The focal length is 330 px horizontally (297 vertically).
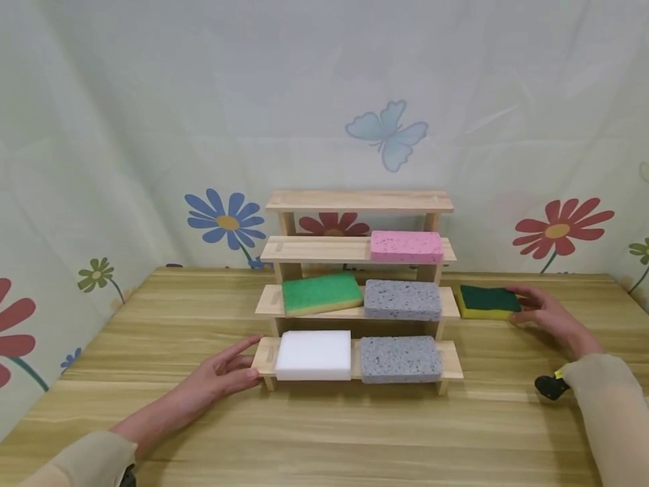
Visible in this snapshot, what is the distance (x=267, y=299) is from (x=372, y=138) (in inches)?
12.65

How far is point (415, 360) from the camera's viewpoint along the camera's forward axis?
0.441 metres

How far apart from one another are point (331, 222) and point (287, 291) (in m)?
0.199

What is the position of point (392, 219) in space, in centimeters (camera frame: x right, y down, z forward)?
(12.9, -5.1, 62.1)

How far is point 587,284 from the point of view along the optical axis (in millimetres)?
650

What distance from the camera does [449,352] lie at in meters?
0.471

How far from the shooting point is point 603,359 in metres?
0.393

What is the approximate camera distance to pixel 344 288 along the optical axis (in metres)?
0.495

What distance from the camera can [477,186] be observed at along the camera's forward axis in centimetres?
55.3

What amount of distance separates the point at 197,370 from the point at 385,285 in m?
0.295

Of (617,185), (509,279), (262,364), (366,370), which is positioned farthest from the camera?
(509,279)

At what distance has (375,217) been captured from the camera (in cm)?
62.6

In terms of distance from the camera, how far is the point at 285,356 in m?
0.452

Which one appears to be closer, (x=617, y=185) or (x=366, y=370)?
(x=366, y=370)

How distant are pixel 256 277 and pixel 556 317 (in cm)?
57.8

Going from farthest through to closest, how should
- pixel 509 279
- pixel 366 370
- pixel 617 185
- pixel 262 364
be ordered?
pixel 509 279, pixel 617 185, pixel 262 364, pixel 366 370

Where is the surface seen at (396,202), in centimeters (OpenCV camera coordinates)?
(11.5, -7.2, 52.2)

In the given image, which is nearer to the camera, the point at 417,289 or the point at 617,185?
the point at 417,289

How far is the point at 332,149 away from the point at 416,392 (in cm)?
43.4

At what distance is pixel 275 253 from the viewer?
51.4 centimetres

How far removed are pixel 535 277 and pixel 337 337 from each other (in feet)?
1.600

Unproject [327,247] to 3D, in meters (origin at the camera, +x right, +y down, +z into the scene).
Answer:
(0.006, 0.007, 0.522)
